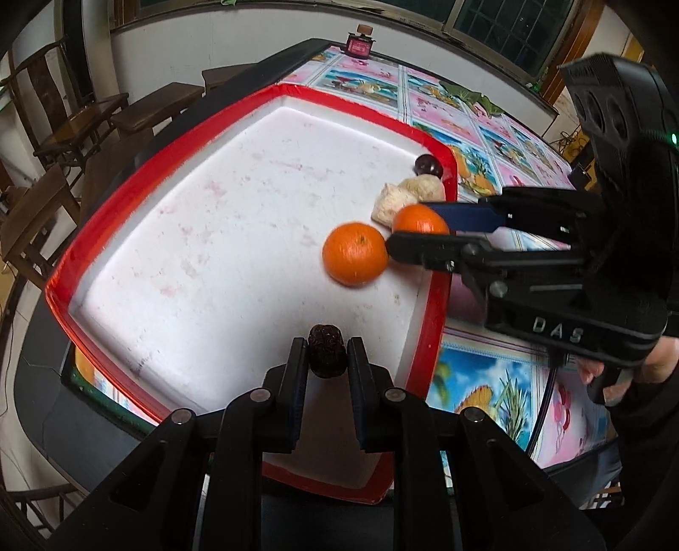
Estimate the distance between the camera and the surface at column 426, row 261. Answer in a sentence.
Along the camera's viewing axis, the surface at column 426, row 261 is 116 mm out.

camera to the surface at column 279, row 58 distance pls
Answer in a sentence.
The depth of the surface at column 279, row 58 is 360 mm.

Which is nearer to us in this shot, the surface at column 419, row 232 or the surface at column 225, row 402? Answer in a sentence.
The surface at column 419, row 232 and the surface at column 225, row 402 differ in depth, and the closer of them is the surface at column 225, row 402.

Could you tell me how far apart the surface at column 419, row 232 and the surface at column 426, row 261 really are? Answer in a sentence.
The surface at column 426, row 261 lies at a distance from the surface at column 419, row 232 of about 23 mm.

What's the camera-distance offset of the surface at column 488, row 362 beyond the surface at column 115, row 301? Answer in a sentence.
The extra depth of the surface at column 488, row 362 over the surface at column 115, row 301 is 35 mm.

